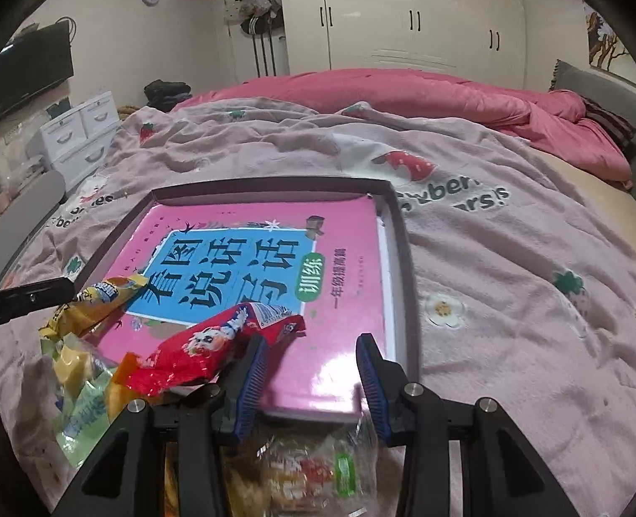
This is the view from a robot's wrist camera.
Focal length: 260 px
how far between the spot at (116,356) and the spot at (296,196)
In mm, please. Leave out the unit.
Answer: 239
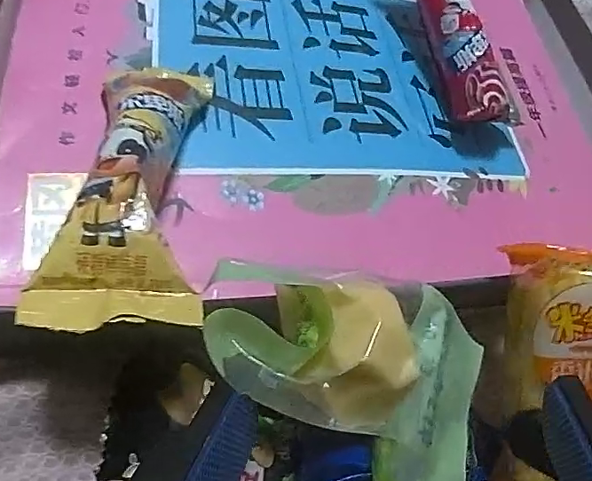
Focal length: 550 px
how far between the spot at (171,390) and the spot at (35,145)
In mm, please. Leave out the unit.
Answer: 95
